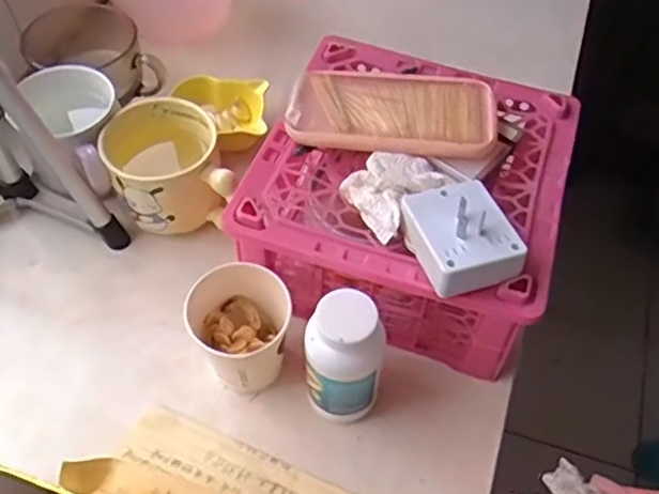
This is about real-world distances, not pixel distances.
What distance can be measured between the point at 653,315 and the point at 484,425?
1.060 m

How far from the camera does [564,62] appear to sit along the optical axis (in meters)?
0.781

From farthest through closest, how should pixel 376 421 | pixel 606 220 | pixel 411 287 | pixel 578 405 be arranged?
1. pixel 578 405
2. pixel 606 220
3. pixel 376 421
4. pixel 411 287

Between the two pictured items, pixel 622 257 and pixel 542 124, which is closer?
pixel 542 124

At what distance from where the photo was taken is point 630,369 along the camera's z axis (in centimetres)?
140.3

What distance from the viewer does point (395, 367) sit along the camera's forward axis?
1.642 ft

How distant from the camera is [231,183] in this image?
0.529m

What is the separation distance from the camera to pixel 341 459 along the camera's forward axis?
46.8cm

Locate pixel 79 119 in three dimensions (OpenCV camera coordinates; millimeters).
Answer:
(-225, -115, 594)

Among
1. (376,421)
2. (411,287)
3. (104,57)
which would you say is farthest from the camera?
(104,57)

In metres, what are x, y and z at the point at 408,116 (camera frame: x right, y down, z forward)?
(0.059, -0.098, 0.494)

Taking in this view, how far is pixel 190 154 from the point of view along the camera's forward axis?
573mm

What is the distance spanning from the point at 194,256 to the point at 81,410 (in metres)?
0.152

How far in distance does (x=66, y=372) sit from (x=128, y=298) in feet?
0.250

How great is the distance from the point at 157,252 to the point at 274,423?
0.609ft

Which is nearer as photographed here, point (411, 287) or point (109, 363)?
point (411, 287)

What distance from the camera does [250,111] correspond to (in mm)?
659

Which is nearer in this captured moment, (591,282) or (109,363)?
(109,363)

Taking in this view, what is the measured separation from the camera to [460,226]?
1.370 ft

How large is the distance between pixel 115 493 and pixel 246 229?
185mm

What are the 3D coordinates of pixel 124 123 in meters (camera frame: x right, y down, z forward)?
(-0.178, -0.108, 0.574)

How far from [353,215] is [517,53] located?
0.450 meters

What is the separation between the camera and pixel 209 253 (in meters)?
0.562
